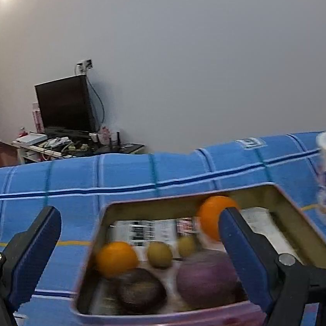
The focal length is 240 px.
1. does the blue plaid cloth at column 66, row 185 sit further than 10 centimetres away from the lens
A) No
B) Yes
B
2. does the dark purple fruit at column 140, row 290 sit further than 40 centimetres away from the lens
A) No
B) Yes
A
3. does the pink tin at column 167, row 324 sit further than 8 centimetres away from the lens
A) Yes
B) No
A
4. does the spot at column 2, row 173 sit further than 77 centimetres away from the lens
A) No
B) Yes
A
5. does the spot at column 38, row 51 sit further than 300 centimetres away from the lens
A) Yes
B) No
B
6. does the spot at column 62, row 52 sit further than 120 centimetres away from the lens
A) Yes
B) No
A
